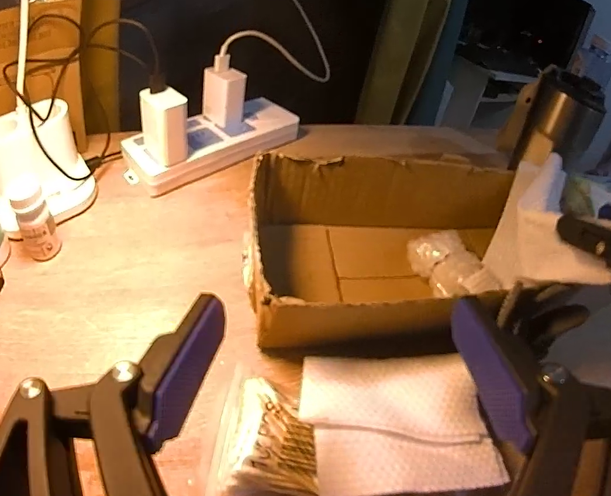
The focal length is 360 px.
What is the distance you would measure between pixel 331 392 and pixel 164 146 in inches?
9.07

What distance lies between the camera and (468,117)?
107.0cm

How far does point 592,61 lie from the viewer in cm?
30.9

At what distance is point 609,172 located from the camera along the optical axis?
126.6 cm

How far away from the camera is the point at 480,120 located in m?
1.140

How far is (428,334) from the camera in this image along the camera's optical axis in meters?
0.224

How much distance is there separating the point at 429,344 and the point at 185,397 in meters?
0.191

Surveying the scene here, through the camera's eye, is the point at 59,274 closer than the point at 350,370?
No

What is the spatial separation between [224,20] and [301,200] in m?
0.505

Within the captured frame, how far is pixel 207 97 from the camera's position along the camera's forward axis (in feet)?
1.120

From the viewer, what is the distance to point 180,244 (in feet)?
0.891

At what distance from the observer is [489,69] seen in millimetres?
938

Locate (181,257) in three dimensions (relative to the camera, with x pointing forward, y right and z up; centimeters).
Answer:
(26.3, -9.5, -0.9)

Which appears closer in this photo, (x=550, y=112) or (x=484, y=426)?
(x=484, y=426)

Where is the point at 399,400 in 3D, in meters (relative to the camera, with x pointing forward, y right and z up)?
(0.175, 0.048, -0.083)

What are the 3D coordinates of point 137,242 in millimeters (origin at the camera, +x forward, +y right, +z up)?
(264, -134, 1)

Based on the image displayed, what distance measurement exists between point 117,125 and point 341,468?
1.571 feet

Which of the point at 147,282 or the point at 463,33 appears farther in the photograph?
the point at 463,33

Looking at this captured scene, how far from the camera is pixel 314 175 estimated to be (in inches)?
10.48

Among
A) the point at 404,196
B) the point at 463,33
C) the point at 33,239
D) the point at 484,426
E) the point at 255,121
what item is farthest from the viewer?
the point at 463,33

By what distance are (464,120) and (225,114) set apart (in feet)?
3.332

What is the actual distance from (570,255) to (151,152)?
33.7 cm

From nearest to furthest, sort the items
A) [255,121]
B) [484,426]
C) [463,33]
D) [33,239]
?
1. [484,426]
2. [33,239]
3. [255,121]
4. [463,33]
